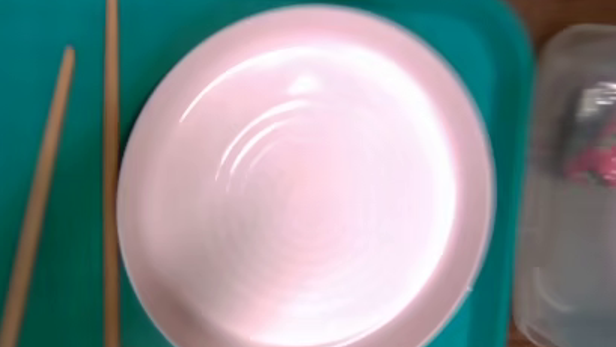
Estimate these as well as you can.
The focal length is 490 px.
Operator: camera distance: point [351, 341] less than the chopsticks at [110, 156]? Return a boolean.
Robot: False
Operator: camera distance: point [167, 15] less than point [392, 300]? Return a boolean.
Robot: True
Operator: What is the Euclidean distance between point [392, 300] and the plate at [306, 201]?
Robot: 7.5 centimeters
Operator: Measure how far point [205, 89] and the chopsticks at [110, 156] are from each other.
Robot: 5.4 centimeters
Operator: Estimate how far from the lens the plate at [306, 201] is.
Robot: 25.0 centimeters
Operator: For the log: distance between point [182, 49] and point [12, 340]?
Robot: 15.7 centimeters
